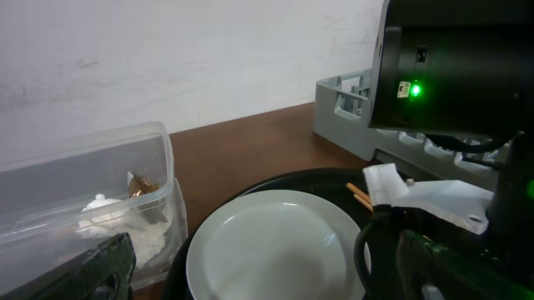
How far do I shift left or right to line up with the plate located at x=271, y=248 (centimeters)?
0.5cm to the right
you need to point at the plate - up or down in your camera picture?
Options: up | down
down
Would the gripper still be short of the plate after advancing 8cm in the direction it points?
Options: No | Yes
Yes
